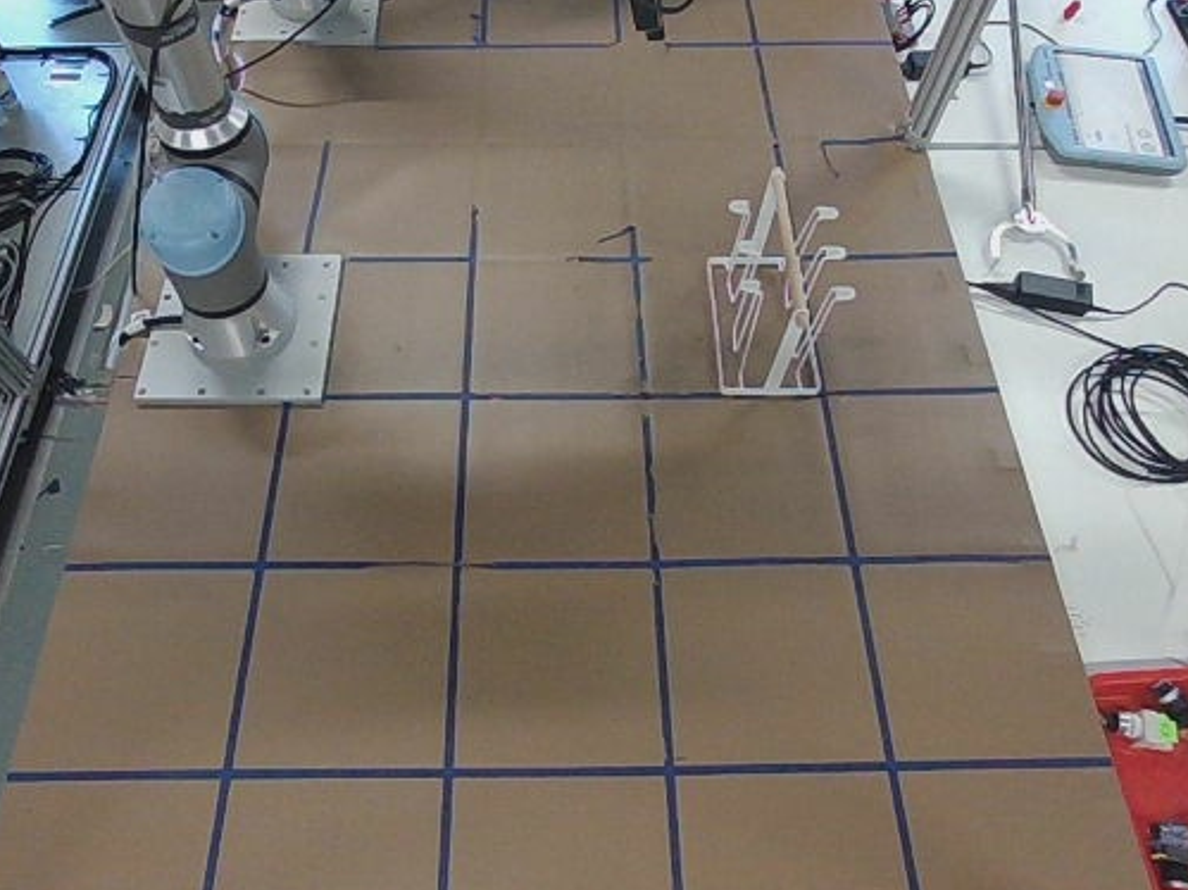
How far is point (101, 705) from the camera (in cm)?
98.4
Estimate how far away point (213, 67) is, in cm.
101.4
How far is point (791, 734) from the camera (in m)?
0.962
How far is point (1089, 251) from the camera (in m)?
1.397
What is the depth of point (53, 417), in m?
2.100
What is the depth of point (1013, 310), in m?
1.341
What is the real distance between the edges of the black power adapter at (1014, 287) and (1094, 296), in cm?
11.6
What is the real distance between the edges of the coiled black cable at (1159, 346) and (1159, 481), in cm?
22.0
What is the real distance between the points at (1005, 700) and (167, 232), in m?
1.090
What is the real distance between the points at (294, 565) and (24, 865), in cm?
40.1
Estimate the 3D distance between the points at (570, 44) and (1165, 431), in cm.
111.6
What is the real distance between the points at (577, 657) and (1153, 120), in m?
1.361
